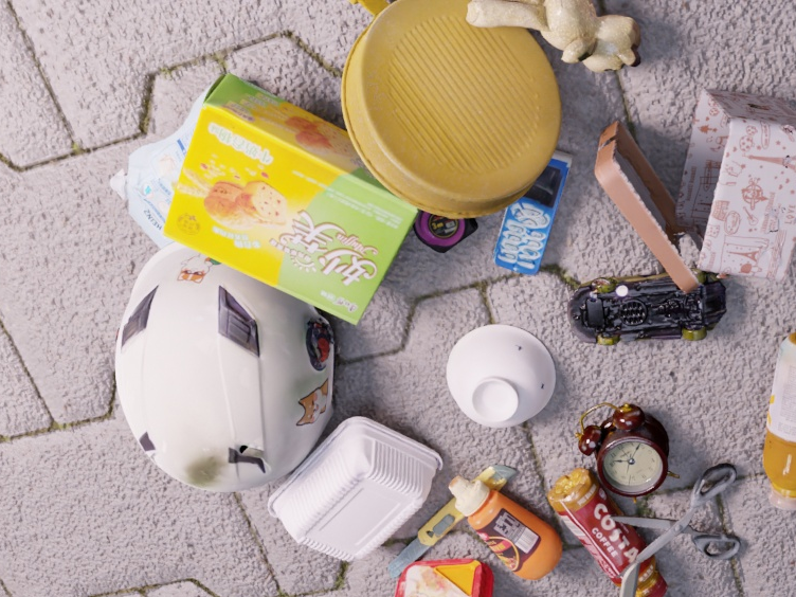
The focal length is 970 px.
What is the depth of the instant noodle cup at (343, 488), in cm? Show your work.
Edge pixels: (404, 435), (299, 544)
Physical size ≈ 16.7 cm
Size in the image = √((404 - 299)² + (544 - 435)²) = 151 px
Distance from the camera = focal length · physical size / size in the image = 970 · 16.7 / 151 = 107.3 cm
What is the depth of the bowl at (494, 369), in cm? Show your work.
Edge pixels: (445, 375), (556, 375)
Physical size ≈ 11.6 cm
Size in the image = 556 - 445 = 111 px
Distance from the camera = focal length · physical size / size in the image = 970 · 11.6 / 111 = 101.4 cm
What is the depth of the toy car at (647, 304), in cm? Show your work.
Edge pixels: (568, 310), (725, 304)
Physical size ≈ 15.8 cm
Size in the image = √((725 - 568)² + (310 - 304)²) = 157 px
Distance from the camera = focal length · physical size / size in the image = 970 · 15.8 / 157 = 97.6 cm
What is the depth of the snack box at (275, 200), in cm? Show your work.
Edge pixels: (187, 149), (398, 252)
Physical size ≈ 22.0 cm
Size in the image = √((398 - 187)² + (252 - 149)²) = 235 px
Distance from the camera = focal length · physical size / size in the image = 970 · 22.0 / 235 = 90.8 cm
